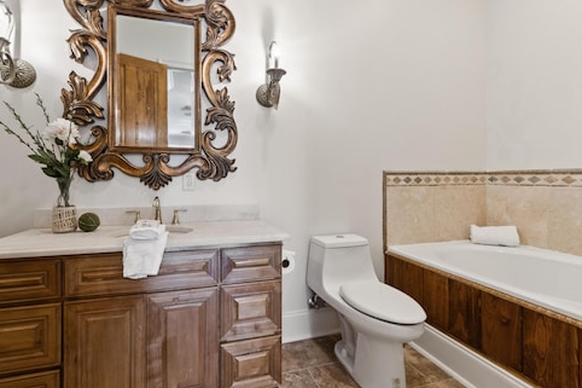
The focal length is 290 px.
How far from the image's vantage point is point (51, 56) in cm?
148

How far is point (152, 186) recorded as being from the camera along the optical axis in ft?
5.58

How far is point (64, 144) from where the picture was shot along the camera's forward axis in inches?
54.7

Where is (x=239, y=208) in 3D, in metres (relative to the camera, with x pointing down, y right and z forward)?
(0.09, -0.35, 1.89)

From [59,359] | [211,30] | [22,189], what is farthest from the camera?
[211,30]

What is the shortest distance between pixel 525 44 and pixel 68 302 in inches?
131

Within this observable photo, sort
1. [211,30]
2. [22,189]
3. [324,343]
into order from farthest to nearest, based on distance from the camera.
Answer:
1. [324,343]
2. [211,30]
3. [22,189]

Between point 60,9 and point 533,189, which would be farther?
point 533,189

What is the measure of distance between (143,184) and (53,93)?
0.68 meters

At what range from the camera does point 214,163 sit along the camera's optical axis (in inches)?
71.6

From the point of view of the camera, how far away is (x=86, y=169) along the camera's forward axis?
1.56 metres

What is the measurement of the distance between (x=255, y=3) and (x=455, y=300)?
226cm

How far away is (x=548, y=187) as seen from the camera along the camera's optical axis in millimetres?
2270

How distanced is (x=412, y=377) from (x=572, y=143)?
1867mm

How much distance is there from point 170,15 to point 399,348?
7.46 ft

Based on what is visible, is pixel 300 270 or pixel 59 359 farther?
pixel 300 270

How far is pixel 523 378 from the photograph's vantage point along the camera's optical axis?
1.55 m

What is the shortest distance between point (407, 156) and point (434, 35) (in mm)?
1003

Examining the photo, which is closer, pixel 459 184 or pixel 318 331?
pixel 318 331

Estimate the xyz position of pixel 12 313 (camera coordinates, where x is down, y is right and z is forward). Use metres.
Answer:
(0.46, -1.08, 1.06)

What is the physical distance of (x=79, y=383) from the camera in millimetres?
1155

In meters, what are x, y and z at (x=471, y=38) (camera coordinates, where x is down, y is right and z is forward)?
(-1.32, 1.50, 2.58)

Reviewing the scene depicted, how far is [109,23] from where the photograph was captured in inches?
61.1
